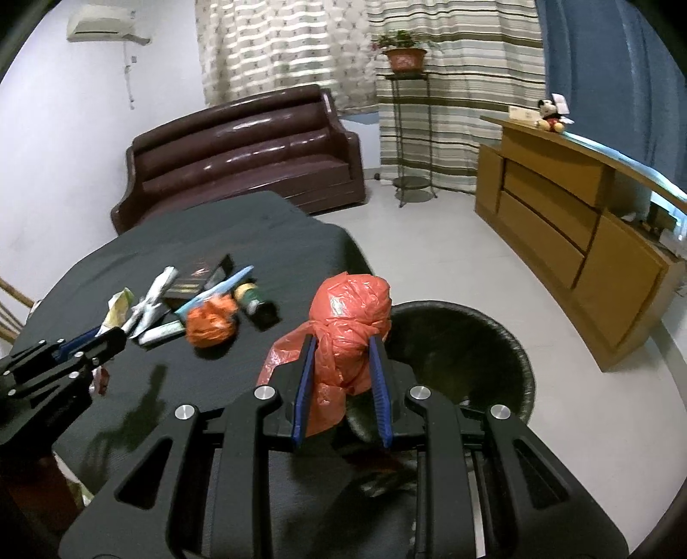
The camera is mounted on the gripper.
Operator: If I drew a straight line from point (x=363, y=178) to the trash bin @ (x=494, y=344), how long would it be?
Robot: 1.7 m
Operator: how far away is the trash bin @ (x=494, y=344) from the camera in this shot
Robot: 0.3 m
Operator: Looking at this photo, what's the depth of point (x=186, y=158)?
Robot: 1.7 m
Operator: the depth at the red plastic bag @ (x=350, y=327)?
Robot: 0.1 m
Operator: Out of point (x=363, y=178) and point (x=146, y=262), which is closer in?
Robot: point (x=146, y=262)
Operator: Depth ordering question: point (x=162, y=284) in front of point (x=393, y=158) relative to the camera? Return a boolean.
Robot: true
